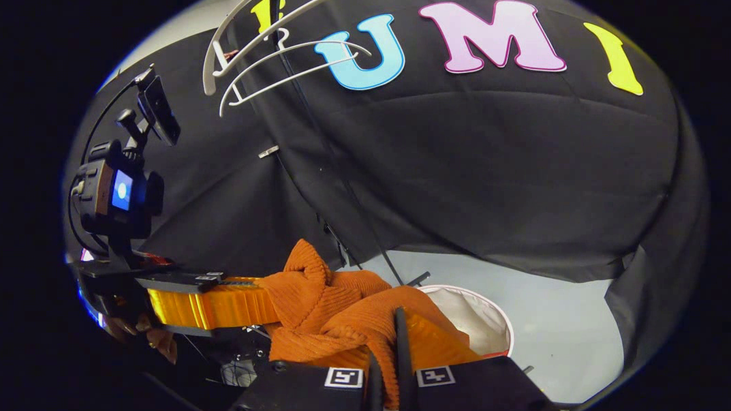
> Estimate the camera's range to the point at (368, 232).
Approximately 137.9 centimetres.
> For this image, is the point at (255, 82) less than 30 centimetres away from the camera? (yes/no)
No
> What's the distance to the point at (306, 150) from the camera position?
Depth: 106.3 centimetres.
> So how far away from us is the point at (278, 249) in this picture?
That's 112.9 centimetres.
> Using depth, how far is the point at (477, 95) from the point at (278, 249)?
They're about 120.9 centimetres apart.
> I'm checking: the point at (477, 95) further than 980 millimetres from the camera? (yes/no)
No
